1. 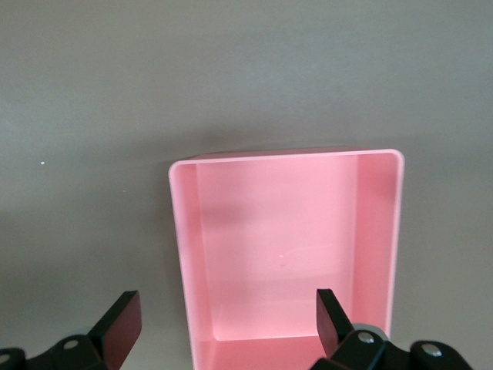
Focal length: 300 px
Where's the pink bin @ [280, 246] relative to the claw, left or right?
right

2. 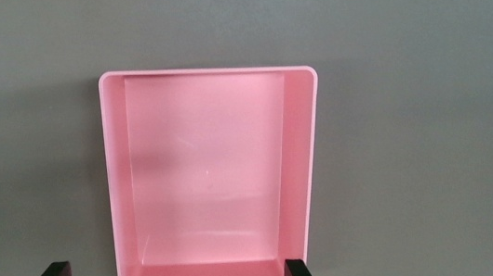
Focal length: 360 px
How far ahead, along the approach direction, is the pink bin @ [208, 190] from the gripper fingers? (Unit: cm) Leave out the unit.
36.4

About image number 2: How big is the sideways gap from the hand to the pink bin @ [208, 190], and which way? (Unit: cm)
2.4 right

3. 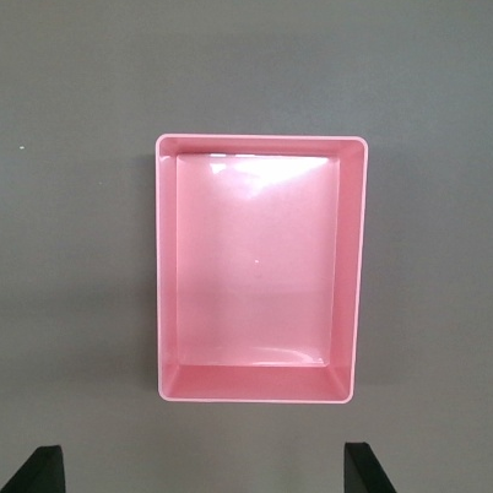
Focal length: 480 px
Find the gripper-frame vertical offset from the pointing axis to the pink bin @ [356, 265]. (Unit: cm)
2.9 up

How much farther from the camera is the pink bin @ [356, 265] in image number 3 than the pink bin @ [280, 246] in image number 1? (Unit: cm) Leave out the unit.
13.4

